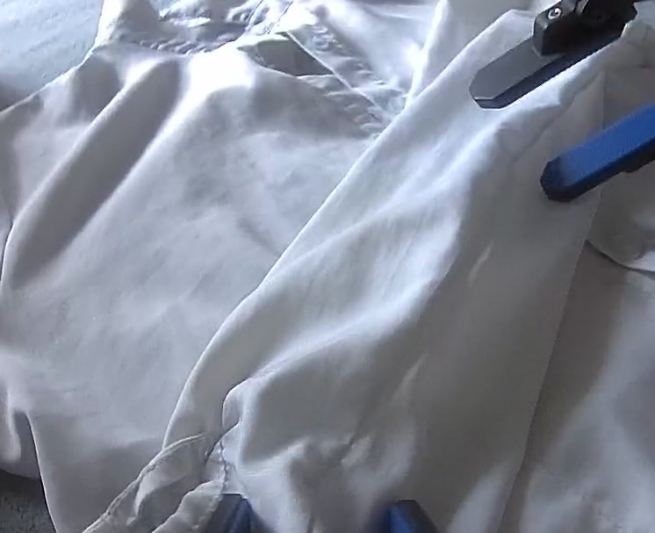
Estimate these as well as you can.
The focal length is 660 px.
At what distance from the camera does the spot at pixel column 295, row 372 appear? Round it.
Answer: ~16 centimeters
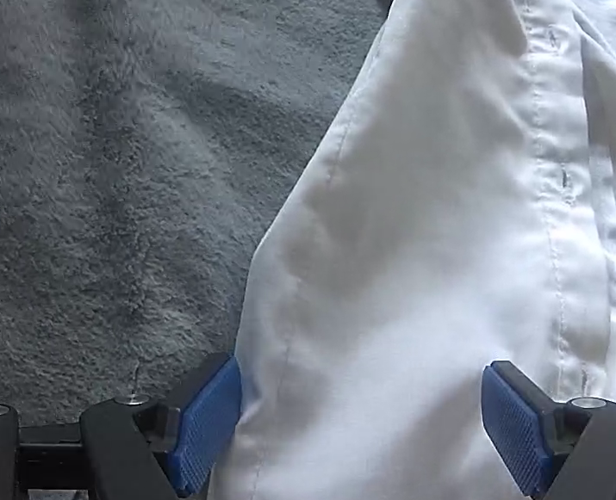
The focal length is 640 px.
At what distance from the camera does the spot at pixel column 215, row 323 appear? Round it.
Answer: ~17 centimeters
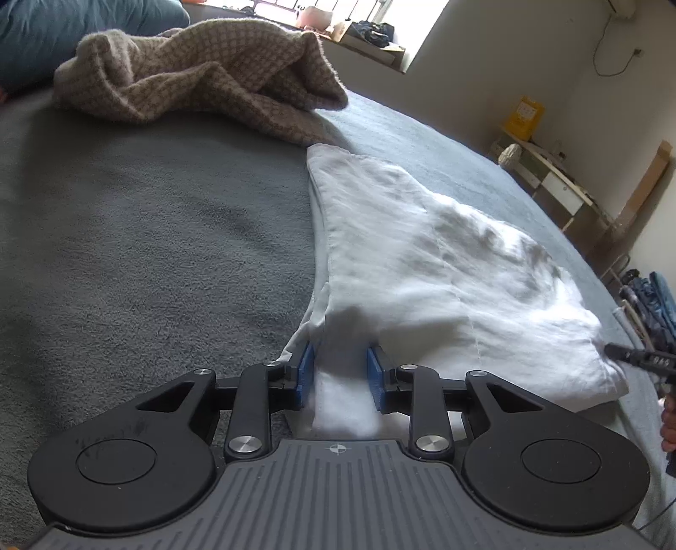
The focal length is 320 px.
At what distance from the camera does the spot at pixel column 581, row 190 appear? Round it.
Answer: ~135 centimeters
